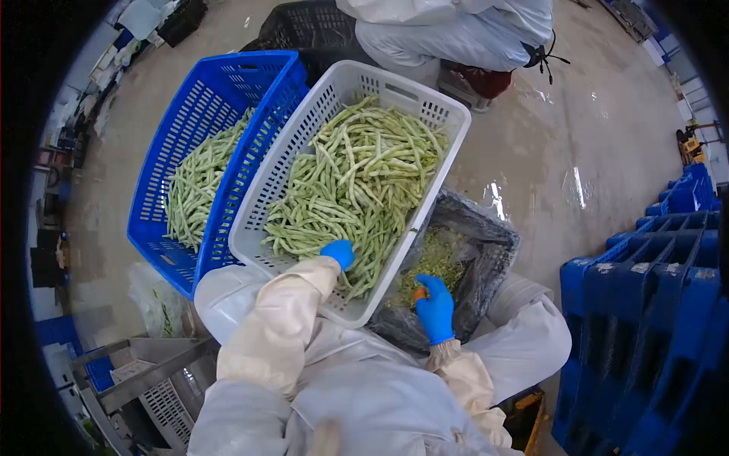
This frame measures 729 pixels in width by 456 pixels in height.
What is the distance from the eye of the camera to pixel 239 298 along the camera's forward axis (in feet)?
1.173

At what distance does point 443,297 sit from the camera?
406 mm

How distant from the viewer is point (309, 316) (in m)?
0.369

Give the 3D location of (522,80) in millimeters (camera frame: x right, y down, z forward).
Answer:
(598, -693, 676)

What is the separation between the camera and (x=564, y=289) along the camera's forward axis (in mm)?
655

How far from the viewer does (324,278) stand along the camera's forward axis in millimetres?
418

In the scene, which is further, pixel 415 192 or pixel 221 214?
pixel 415 192

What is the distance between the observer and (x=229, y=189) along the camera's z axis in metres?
0.418

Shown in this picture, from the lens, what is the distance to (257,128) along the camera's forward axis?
413 mm

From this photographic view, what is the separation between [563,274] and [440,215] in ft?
1.762

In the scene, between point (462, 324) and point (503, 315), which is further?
point (462, 324)

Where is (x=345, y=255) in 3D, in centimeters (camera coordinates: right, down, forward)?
(-9.0, 2.9, 56.2)

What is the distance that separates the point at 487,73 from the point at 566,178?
1.620 ft

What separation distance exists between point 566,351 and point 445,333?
24.6 centimetres

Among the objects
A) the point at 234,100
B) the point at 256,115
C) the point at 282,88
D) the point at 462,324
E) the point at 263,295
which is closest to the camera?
the point at 263,295

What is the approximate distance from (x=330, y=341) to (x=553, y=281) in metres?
0.784

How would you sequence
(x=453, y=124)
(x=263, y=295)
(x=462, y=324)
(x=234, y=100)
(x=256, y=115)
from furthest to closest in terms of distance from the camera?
1. (x=234, y=100)
2. (x=462, y=324)
3. (x=453, y=124)
4. (x=256, y=115)
5. (x=263, y=295)

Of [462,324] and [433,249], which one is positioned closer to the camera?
[462,324]

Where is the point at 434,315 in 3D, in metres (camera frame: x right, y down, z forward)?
(0.091, 0.125, 0.385)

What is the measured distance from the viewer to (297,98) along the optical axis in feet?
1.633

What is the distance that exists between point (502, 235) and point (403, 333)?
36.7cm

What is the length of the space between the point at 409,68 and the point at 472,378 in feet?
2.413

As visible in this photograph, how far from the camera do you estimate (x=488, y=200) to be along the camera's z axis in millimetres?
728
